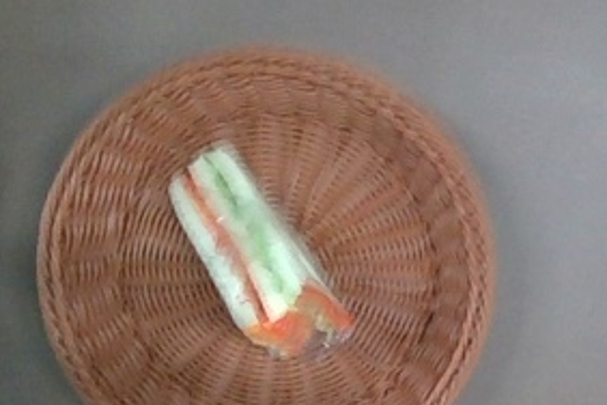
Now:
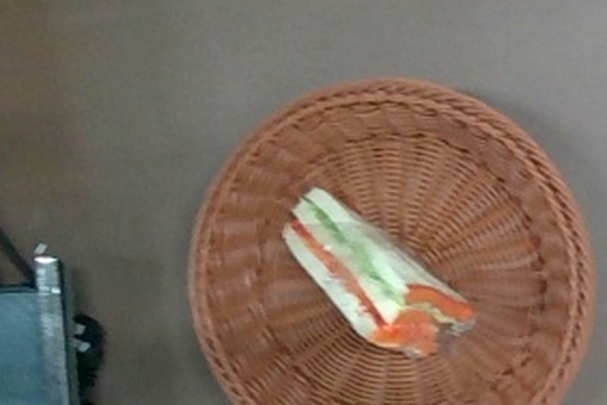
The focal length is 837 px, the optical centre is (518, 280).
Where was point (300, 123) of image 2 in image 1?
[226, 79]
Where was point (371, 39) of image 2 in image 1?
[325, 14]
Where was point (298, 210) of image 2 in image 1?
[194, 167]
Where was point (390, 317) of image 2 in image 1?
[274, 315]
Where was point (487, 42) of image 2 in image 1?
[444, 57]
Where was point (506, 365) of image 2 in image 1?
[368, 388]
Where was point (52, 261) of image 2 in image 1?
out of view
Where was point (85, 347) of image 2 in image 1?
out of view
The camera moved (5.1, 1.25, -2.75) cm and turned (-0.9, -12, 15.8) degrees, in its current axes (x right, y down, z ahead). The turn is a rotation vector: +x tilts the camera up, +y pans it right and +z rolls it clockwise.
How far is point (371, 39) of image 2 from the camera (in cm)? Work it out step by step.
In image 1: (325, 14)
Lens distortion: small
With the camera's turn undone = (325, 14) rotated by (0.9, 12, -15.8) degrees = (437, 46)
Parallax in x = 437 − 371 = 66 px
Pixels from centre = 437 − 518 = -81 px
Depth = (focal length × move right − pixels from centre × move ahead) ÷ parallax = (837 × 5.1 − (-81) × (-2.75)) ÷ 66 = (4268.7 − 222.75) ÷ 66 = 4045.95 ÷ 66 = 61.3 cm
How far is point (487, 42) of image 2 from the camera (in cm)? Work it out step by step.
In image 1: (444, 57)
Lens distortion: small
With the camera's turn undone = (444, 57) rotated by (0.9, 12, -15.8) degrees = (558, 48)
Parallax in x = 558 − 487 = 71 px
Pixels from centre = 558 − 518 = 40 px
Depth = (focal length × move right − pixels from centre × move ahead) ÷ parallax = (837 × 5.1 − 40 × (-2.75)) ÷ 71 = (4268.7 − (-110)) ÷ 71 = 4378.7 ÷ 71 = 61.7 cm
